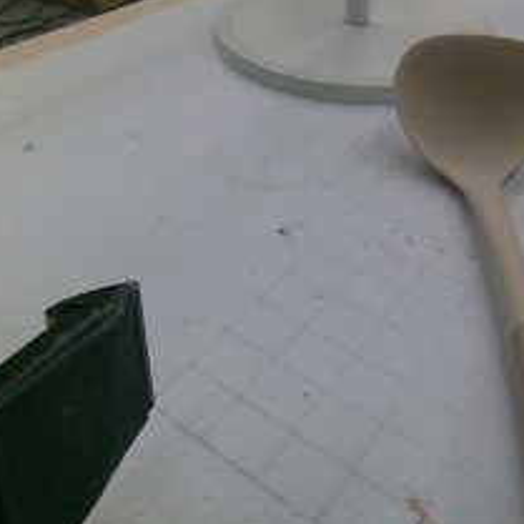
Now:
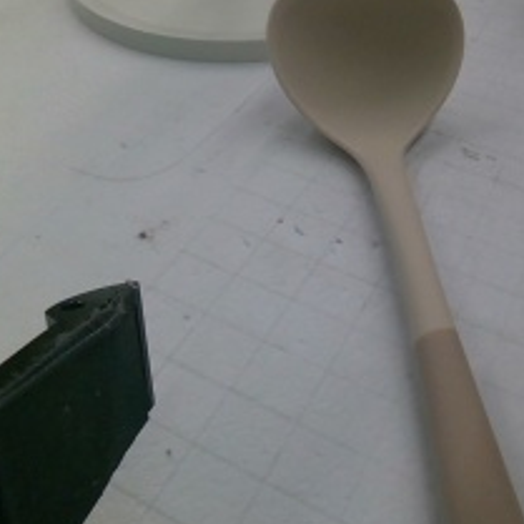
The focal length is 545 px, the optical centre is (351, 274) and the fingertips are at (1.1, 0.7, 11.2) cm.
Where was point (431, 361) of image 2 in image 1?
out of view
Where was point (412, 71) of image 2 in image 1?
[510, 121]
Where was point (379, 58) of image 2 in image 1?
[485, 107]
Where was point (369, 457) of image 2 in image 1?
[469, 418]
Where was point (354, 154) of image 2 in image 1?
[457, 183]
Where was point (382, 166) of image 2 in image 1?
[482, 194]
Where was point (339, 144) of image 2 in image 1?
[445, 174]
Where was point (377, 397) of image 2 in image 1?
[475, 374]
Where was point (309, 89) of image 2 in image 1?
[424, 129]
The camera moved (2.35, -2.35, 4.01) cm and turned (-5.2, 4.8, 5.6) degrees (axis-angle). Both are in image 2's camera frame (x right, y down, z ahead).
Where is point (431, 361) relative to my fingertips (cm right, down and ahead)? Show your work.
In image 1: out of view, so can't triangulate
Estimated depth ~ 17.0 cm
Right of the camera = (x - centre x) * depth / focal length = (431 - 351) * 17.0 / 545 = 2.5 cm
Down from the camera = (y - centre y) * depth / focal length = (361 - 274) * 17.0 / 545 = 2.7 cm
Offset = (right, down, depth) - fingertips = (2.5, 2.7, 17.0) - (1.1, 0.7, 11.2) = (1.4, 2.0, 5.8) cm
Between the fingers? no
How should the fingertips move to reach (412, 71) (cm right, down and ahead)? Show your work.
In image 1: (510, 121)
Lens distortion: small
Corrected for the turn = (510, 121) rotated by (5.2, -4.8, -5.6) degrees = (448, 57)
Parallax in x = 448 - 412 = 36 px
Pixels from centre = 448 - 351 = 97 px
Depth = (focal length * move right - pixels from centre * move ahead) / parallax = (545 * 2.35 - 97 * 4.01) / 36 = (1280.75 - 388.97) / 36 = 891.78 / 36 = 24.8 cm
Right of the camera = (x - centre x) * depth / focal length = (412 - 351) * 24.8 / 545 = 2.8 cm
Down from the camera = (y - centre y) * depth / focal length = (71 - 274) * 24.8 / 545 = -9.2 cm
Offset = (right, down, depth) - fingertips = (2.8, -9.2, 24.8) - (1.1, 0.7, 11.2) = (1.7, -9.9, 13.6) cm
Between the fingers? no
